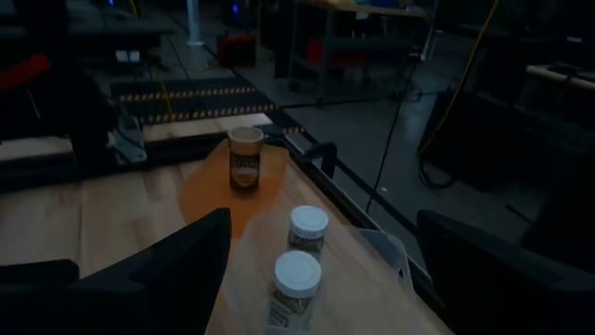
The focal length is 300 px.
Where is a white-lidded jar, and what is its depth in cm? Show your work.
Pixel: (298, 270)
Endpoints: (272, 285), (315, 294)
Size in pixels = sqrt((315 - 272)^2 + (294 - 285)^2) = 44 px
Actual size: about 4.1 cm
Depth = focal length * actual size / size in pixels = 300 * 4.1 / 44 = 28.0 cm
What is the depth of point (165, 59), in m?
3.941
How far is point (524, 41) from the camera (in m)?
2.150
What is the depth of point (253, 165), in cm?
50.2
